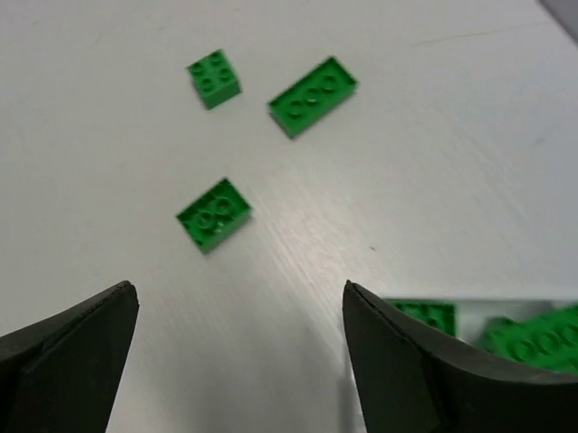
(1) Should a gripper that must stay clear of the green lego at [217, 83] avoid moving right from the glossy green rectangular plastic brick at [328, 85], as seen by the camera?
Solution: no
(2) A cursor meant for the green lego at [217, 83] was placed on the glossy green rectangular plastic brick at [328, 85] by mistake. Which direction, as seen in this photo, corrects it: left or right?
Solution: left
